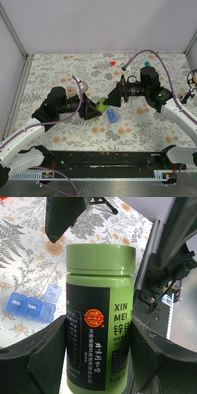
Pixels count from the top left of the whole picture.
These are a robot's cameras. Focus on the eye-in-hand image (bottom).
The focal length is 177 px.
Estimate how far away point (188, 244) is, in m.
0.418
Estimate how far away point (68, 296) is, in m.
0.121
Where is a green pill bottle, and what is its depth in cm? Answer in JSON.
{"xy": [100, 320], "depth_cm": 11.2}
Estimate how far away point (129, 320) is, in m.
0.126
